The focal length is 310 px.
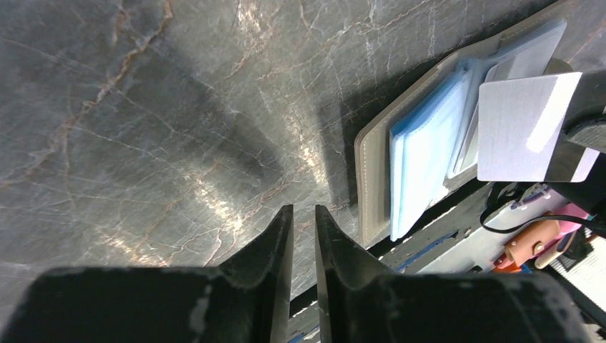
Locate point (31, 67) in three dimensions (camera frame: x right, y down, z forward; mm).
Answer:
(-70, -27, 77)

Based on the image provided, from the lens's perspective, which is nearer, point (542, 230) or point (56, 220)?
point (56, 220)

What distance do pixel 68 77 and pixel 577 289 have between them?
4.491 m

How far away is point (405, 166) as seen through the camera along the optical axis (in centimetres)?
14.6

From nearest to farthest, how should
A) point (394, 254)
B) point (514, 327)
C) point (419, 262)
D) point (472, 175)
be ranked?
point (514, 327) → point (472, 175) → point (394, 254) → point (419, 262)

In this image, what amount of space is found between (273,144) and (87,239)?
0.082 meters

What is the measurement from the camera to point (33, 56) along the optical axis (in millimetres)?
76

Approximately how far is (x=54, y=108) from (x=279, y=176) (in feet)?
0.292

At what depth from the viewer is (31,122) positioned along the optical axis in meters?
0.085

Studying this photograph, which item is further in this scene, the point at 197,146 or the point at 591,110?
the point at 591,110

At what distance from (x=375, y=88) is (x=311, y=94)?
34mm

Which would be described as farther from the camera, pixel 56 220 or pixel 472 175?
pixel 472 175

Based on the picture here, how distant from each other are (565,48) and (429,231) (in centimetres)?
18.7

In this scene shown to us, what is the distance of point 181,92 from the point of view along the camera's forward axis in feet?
0.330

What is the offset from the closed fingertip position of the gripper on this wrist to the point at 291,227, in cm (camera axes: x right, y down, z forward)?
(-0.4, 0.3, -2.7)

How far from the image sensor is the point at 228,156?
12.7 centimetres

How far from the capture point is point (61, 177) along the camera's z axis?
99 millimetres

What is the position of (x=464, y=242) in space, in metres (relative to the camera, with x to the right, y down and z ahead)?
(0.211, 0.094, 0.416)

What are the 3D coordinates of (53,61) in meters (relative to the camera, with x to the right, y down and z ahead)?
(-0.065, -0.029, 0.079)

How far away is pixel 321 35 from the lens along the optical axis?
11.2 centimetres

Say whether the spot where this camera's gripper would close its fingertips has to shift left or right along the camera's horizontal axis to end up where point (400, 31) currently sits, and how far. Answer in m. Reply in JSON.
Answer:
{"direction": "right", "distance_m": 0.041}

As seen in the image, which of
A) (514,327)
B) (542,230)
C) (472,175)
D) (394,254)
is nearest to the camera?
(514,327)

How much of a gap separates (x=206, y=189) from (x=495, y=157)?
152 millimetres

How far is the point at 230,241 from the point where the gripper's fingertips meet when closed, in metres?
0.046

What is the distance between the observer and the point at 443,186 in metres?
0.257

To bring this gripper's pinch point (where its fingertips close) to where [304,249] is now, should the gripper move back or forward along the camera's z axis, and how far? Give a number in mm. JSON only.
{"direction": "forward", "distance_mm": 64}

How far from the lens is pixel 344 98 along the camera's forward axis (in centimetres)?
13.8
